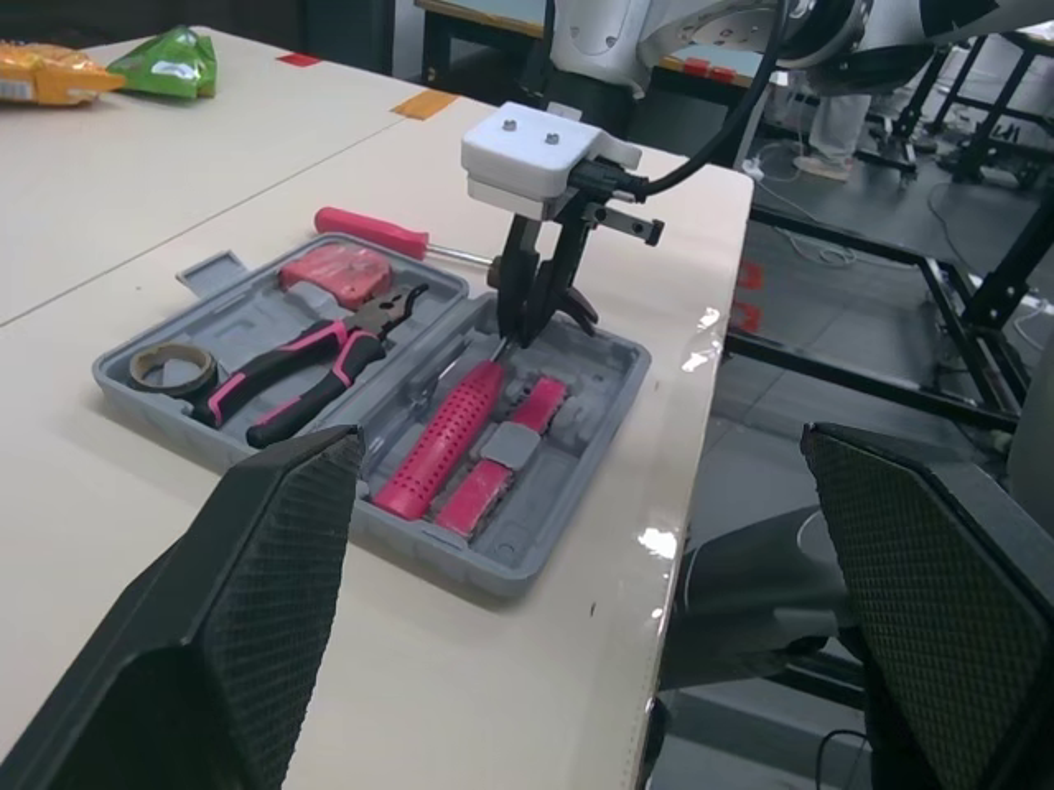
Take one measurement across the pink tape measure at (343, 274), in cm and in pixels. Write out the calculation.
True span ~ 6.1 cm
Edges: (296, 259), (389, 289)
Apparent span = sqrt((389 - 296)**2 + (289 - 259)**2) = 98 px
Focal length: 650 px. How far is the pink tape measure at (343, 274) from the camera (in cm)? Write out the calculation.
Depth = focal length * true span / apparent span = 650 * 6.1 / 98 = 40.5 cm
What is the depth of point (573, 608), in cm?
26.2
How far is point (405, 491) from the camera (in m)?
0.279
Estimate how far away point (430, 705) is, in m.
0.224
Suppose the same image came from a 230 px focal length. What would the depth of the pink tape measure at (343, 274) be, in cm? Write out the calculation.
Depth = focal length * true span / apparent span = 230 * 6.1 / 98 = 14.3 cm
